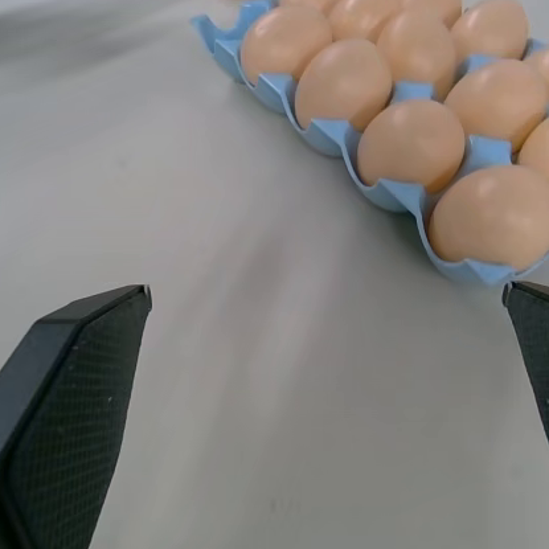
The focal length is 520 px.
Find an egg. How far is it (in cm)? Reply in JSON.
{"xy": [498, 214], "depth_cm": 18.2}
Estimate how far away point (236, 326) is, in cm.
19.5
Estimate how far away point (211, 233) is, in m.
0.23
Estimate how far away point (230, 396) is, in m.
0.18
